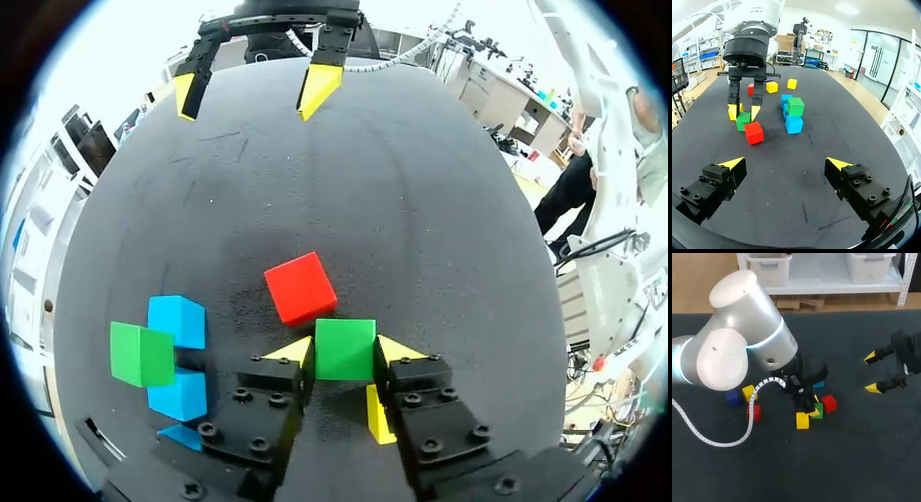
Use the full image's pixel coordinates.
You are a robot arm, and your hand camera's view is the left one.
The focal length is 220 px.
Using depth, how far is pixel column 388, row 327 from the green cube near column 344, row 348? Measure in mm. Answer in JSON.
Answer:
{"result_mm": 44}
Using depth, how far is the yellow cube near column 378, row 413 from the red cube near column 300, row 288? Measure in mm. Answer in JSON.
Answer:
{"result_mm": 76}
Using depth, how far is pixel column 226, row 232 from pixel column 309, row 223? Measure in mm. Answer in JSON.
Answer:
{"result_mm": 67}
Using depth, how far is pixel column 429, row 237 from pixel column 488, row 221? Measure in mm. Answer in JSON.
Answer:
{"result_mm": 76}
Using depth, how far is pixel column 441, row 326 from pixel column 487, row 275? Measure in mm. Answer in JSON.
Answer:
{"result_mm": 63}
How far does the red cube near column 300, row 288 lie from the point of view of this shot? Measure in mm. Answer in JSON.
Answer:
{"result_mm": 111}
Less than 200 millimeters between the lens and the green cube near column 344, row 348? Answer in JSON.
Answer:
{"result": true}
